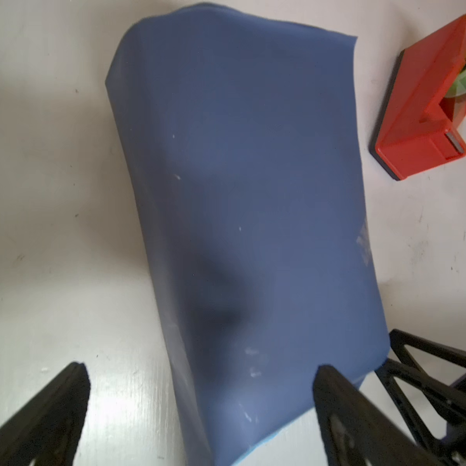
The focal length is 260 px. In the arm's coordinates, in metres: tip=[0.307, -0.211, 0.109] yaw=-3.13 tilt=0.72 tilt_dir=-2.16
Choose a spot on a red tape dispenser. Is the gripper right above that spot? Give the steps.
Red tape dispenser: pixel (442, 68)
Going straight down, the gripper lands at: (137, 326)
Gap right in the picture ≈ 0.290 m
Gap up in the picture ≈ 0.227 m
Picture right, in the arm's axes = (cos(yaw), sin(yaw)) = (cos(-3.13), sin(-3.13)) = (-1.000, -0.012)
Picture up, in the arm's axes = (-sin(yaw), cos(yaw)) = (0.012, -1.000)
Move = gap right · picture right + gap up · picture up = 0.290 · (-1.000, -0.012) + 0.227 · (0.012, -1.000) = (-0.287, -0.230) m
Goal = tip + move = (0.307, -0.211) + (-0.287, -0.230) = (0.020, -0.441) m
Length of the move = √((-0.287)² + (-0.230)²) = 0.368 m
Lined up (within 0.02 m)? 0.368 ≥ 0.02, so no
